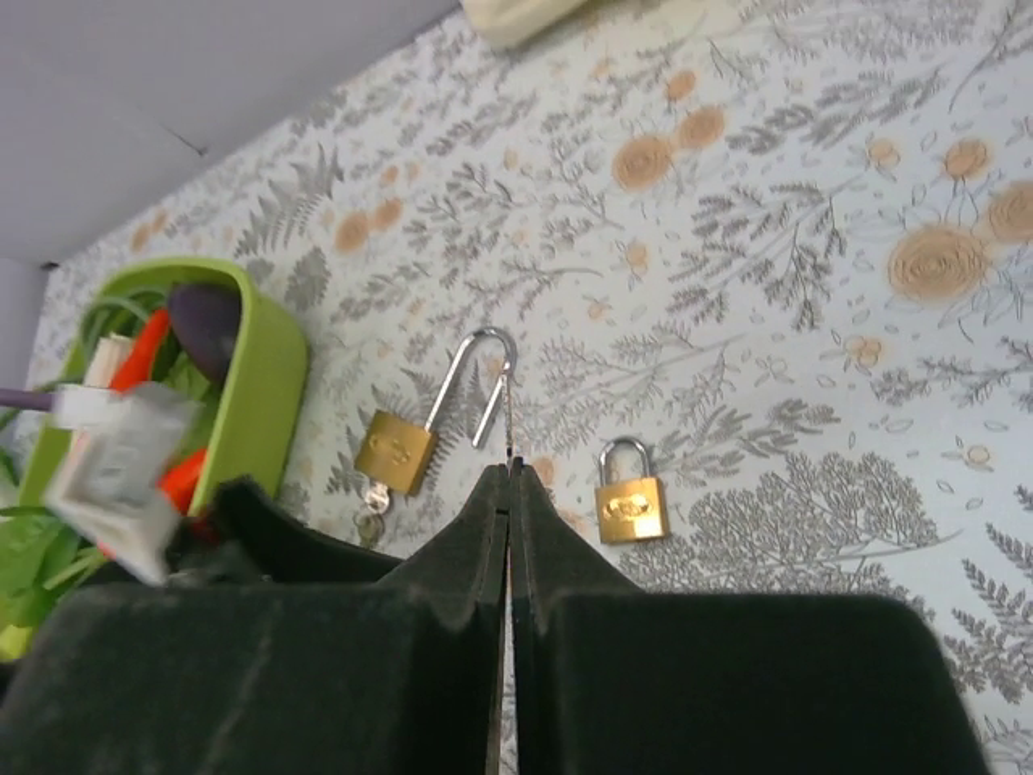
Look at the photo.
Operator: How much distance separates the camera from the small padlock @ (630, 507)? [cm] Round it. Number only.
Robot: 34
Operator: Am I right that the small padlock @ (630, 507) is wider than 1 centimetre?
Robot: yes
